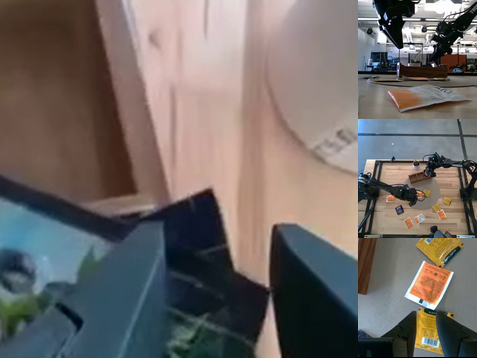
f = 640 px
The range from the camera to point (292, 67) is 21 centimeters.
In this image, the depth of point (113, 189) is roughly 20 centimeters.
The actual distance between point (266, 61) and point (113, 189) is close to 8 centimeters.
